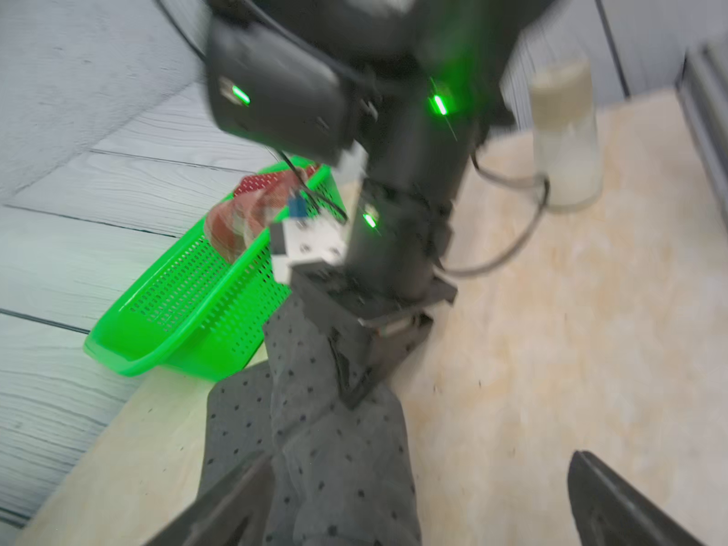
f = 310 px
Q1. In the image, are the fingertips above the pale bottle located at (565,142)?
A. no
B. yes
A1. A

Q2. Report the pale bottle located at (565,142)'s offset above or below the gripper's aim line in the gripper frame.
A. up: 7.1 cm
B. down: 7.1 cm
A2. A

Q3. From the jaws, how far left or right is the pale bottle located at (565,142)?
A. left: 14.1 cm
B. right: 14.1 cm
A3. B

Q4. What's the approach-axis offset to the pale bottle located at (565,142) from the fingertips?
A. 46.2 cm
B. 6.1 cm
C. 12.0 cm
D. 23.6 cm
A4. D

